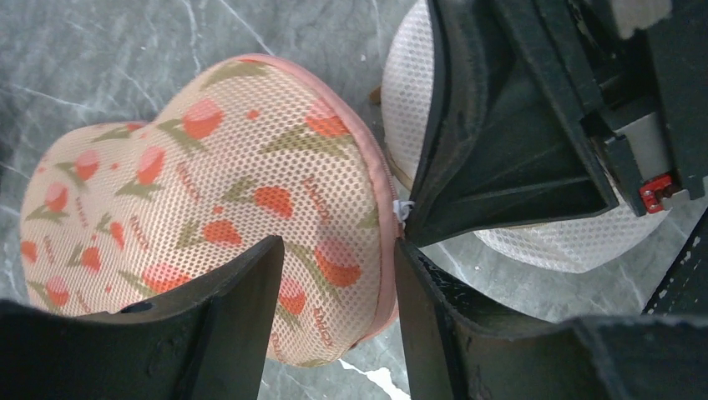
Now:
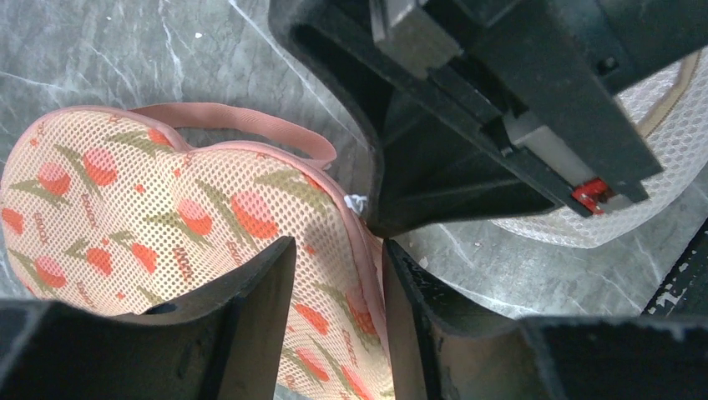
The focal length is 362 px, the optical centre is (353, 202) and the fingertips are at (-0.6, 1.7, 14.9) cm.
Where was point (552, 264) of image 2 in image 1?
[545, 288]
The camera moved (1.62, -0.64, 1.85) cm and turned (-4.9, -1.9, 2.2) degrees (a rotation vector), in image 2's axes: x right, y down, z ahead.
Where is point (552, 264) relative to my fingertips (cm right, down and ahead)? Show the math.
In image 1: (545, 288)
Lens distortion: small
With the camera's turn undone = (545, 288) rotated by (4.9, 1.9, -2.2) degrees = (560, 250)
Shift in y = 250 - 264 = -14 px
Pixels from centre = 250 - 202 = 48 px
Depth = (focal length * move down - pixels from centre * move ahead) / shift = (362 * (-0.64) - 48 * 1.85) / (-14) = (-231.68 - 88.8) / (-14) = -320.48 / (-14) = 22.9 cm
Right of the camera = (x - centre x) * depth / focal length = (552 - 353) * 22.9 / 362 = 12.6 cm
Down from the camera = (y - centre y) * depth / focal length = (264 - 202) * 22.9 / 362 = 3.9 cm
From the fingertips = (right, down, depth) - fingertips = (12.6, 3.9, 22.9) - (-0.6, 1.7, 14.9) = (13.2, 2.2, 8.0) cm
If I closed now, would that point be between the fingertips? no
